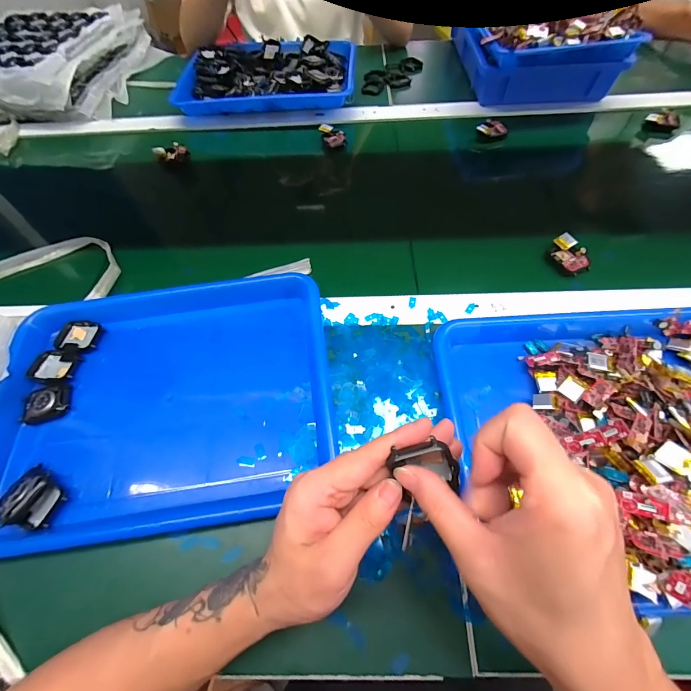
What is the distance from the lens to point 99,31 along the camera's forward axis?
2.099 ft

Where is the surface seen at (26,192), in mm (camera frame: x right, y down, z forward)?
(-747, -357, 784)

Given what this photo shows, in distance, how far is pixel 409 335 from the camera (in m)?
0.379

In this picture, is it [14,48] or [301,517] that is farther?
[14,48]

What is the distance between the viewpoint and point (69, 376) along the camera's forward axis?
0.357 metres

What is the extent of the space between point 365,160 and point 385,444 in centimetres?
88.2

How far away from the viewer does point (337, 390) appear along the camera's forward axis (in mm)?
349

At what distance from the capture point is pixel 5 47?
0.606 meters

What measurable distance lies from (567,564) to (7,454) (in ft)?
1.502

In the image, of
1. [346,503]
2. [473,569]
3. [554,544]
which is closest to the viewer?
[554,544]

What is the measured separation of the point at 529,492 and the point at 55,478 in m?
0.391

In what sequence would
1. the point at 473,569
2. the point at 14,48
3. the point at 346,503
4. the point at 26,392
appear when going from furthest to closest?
the point at 14,48
the point at 26,392
the point at 346,503
the point at 473,569

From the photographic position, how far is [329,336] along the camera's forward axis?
1.254 feet

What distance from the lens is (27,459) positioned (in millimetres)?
343

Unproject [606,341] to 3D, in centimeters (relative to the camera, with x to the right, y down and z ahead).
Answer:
(26.0, -0.4, 33.4)

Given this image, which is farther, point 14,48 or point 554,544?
point 14,48

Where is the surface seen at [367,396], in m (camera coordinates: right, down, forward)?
(0.023, 0.052, 0.346)

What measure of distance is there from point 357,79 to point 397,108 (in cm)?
12.8

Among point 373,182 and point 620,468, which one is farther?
point 373,182

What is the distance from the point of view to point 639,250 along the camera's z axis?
106.7 centimetres

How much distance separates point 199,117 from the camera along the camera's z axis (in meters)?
0.602

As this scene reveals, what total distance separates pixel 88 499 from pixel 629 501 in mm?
456

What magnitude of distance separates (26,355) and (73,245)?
0.184m
